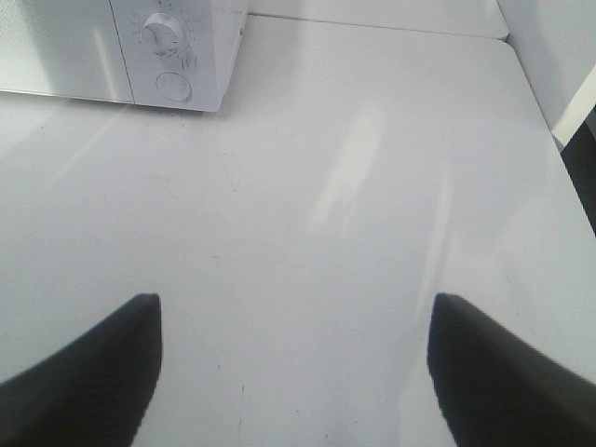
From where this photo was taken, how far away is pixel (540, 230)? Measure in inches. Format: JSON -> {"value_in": 18.1}
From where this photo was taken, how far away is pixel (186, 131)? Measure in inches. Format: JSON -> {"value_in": 20.3}
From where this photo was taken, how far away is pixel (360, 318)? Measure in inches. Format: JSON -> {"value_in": 15.1}
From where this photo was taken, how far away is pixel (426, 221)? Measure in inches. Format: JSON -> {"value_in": 18.0}
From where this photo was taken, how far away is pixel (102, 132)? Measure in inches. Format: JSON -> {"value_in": 19.9}
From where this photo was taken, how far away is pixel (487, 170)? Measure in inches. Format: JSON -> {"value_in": 20.1}
